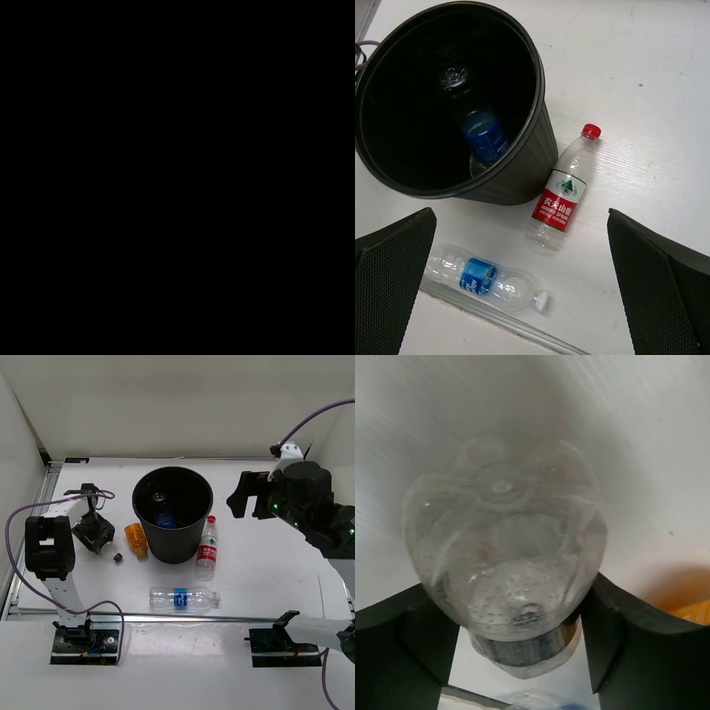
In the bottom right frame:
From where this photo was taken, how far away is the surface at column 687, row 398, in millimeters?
101 millimeters
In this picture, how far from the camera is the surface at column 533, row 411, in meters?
0.106 meters
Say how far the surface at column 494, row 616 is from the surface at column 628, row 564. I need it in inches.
4.0 inches
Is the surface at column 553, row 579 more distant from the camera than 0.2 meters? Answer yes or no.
No
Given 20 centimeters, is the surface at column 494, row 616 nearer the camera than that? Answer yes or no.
Yes
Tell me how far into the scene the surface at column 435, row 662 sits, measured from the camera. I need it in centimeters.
9.7 centimeters
